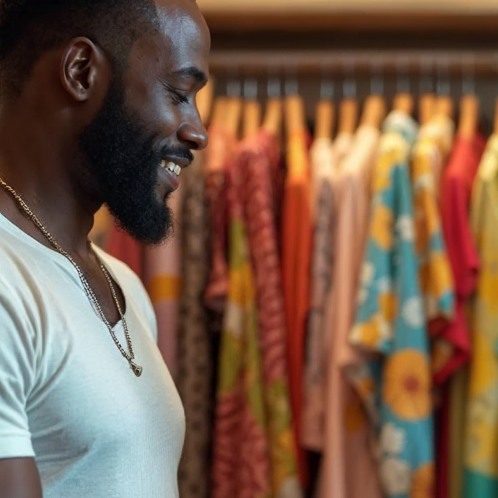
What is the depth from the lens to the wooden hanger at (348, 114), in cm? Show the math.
Opposite edges: (349, 97), (347, 135)
Actual size across the line of sight ≈ 9.1 cm
Size in pixels = sqrt((349 - 347)^2 + (135 - 97)^2) = 38 px
Focal length ≈ 1180 px
Depth = focal length * actual size / size in pixels = 1180 * 9.1 / 38 = 282.6 cm
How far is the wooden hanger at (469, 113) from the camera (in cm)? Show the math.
Opposite edges: (470, 93), (467, 139)
Actual size across the line of sight ≈ 10.5 cm
Size in pixels = sqrt((470 - 467)^2 + (139 - 93)^2) = 46 px
Depth = focal length * actual size / size in pixels = 1180 * 10.5 / 46 = 269.3 cm
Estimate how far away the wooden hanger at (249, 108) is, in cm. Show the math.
Opposite edges: (252, 78), (249, 138)
Actual size across the line of sight ≈ 13.9 cm
Size in pixels = sqrt((252 - 249)^2 + (138 - 78)^2) = 60 px
Depth = focal length * actual size / size in pixels = 1180 * 13.9 / 60 = 273.4 cm
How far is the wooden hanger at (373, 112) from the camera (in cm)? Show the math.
Opposite edges: (377, 94), (370, 127)
Actual size across the line of sight ≈ 7.9 cm
Size in pixels = sqrt((377 - 370)^2 + (127 - 94)^2) = 34 px
Depth = focal length * actual size / size in pixels = 1180 * 7.9 / 34 = 274.2 cm
